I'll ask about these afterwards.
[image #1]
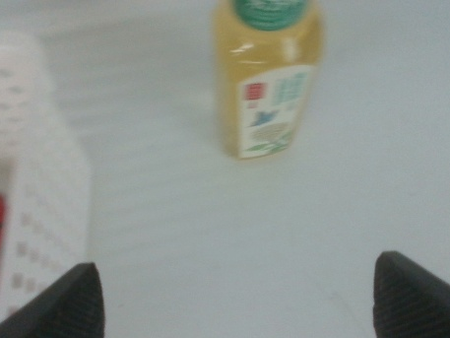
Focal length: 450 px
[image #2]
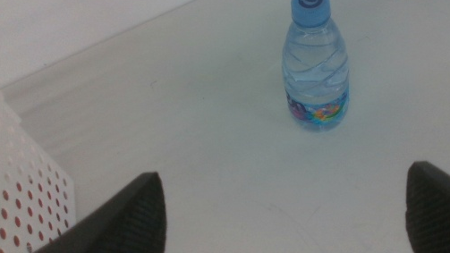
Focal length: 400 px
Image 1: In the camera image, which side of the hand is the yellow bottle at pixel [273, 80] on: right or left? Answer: right
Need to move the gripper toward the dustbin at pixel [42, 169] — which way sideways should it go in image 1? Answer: left
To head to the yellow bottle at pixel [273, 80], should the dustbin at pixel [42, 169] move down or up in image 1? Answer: up
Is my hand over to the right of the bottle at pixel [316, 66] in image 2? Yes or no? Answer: no
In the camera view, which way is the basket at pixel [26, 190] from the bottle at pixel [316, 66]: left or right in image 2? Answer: left
